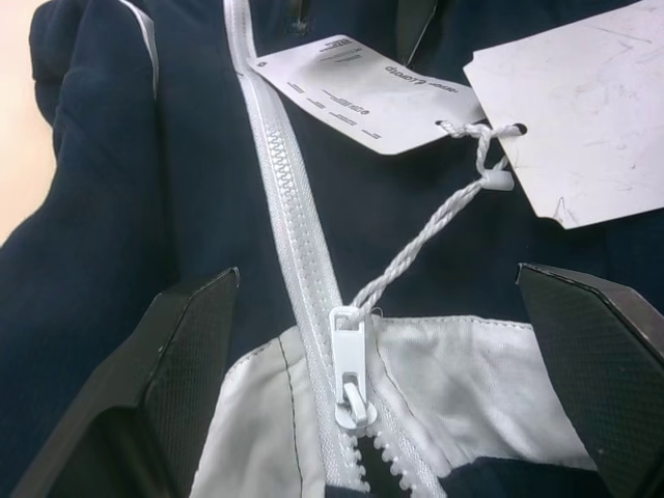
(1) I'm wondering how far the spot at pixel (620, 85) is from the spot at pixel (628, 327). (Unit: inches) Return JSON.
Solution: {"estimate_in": 3.7}
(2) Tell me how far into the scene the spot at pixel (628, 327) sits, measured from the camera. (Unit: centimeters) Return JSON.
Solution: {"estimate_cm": 6.7}
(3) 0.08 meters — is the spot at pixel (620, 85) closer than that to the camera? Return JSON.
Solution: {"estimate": false}
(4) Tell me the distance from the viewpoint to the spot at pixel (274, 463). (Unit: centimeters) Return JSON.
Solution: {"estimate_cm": 10.2}
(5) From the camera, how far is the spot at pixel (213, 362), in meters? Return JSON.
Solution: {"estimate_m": 0.081}
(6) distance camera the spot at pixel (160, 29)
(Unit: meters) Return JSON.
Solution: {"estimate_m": 0.187}
